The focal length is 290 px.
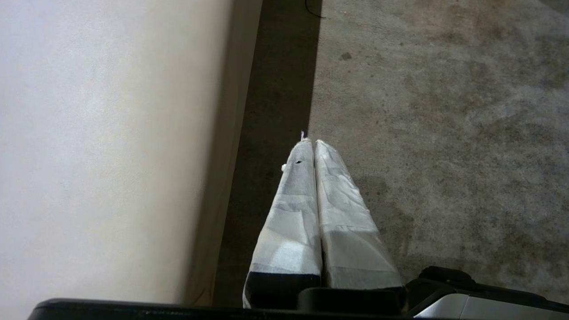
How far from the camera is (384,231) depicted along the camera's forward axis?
2.052ft

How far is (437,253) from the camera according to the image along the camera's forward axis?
2.034 feet

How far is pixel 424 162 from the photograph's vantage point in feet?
2.138

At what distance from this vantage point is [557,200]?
25.54 inches

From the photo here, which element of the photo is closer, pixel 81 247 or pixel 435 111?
pixel 81 247

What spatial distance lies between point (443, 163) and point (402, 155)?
97 mm

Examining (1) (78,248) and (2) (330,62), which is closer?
(1) (78,248)

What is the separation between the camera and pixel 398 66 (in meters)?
0.688

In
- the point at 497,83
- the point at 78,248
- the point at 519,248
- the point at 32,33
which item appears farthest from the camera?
the point at 497,83

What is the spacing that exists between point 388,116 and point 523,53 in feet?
1.264

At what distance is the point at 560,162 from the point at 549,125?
89 millimetres

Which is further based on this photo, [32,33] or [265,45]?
[265,45]

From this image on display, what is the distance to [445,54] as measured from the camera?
0.698m

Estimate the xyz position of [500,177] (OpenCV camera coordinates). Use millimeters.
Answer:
(493, 40, 653)

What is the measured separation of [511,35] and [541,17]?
9.5 cm

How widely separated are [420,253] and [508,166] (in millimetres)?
292

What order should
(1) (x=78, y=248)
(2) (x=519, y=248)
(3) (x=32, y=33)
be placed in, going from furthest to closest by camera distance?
(2) (x=519, y=248) > (3) (x=32, y=33) > (1) (x=78, y=248)

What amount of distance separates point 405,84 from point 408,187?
9.49 inches

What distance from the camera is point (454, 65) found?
69.4 centimetres

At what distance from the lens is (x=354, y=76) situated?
679mm

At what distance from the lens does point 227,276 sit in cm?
59.4

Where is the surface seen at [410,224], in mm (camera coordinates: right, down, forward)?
(276, 142, 628)

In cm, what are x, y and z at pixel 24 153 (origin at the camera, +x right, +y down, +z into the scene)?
(-26.2, -0.7, 29.1)
